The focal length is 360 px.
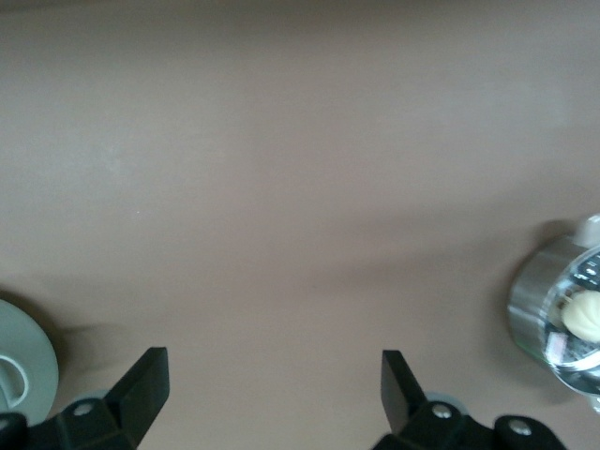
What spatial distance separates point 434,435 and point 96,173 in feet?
1.791

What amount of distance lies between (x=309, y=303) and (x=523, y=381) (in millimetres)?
394

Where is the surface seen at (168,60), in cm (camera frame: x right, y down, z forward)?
(-18.5, -23.0, 49.8)

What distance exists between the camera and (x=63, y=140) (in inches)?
19.76

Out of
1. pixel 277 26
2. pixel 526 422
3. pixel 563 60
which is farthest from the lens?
pixel 563 60

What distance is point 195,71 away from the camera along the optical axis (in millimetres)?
503

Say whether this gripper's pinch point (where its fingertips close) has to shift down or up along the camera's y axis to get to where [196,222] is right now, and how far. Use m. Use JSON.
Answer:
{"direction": "up", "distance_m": 0.065}

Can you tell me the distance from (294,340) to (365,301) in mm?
126

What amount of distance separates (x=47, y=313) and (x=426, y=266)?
0.577m

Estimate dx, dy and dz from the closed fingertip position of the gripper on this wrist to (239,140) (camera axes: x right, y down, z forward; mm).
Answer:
(-79, -183, 356)

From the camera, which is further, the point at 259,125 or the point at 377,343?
the point at 377,343

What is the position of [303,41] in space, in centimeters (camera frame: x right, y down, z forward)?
(0.1, -26.0, 50.8)

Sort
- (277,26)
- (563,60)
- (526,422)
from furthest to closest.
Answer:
1. (563,60)
2. (277,26)
3. (526,422)

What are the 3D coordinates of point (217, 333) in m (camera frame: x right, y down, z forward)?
(-0.130, 0.164, 0.557)

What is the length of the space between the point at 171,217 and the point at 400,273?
357 millimetres

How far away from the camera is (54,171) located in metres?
0.507

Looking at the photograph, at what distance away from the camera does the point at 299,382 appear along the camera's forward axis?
1.898 ft

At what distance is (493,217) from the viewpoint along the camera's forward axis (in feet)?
1.853

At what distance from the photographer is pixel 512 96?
1.774ft

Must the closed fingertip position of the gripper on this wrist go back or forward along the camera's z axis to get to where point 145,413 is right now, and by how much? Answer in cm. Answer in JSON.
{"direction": "back", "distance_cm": 3.5}

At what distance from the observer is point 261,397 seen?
57.7cm

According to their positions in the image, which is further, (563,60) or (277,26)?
(563,60)

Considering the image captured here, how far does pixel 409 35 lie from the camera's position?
517 mm

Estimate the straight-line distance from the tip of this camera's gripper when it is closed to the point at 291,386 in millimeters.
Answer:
459

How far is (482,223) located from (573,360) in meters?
0.289

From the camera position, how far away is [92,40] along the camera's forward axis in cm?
48.8

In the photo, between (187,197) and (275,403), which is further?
(275,403)
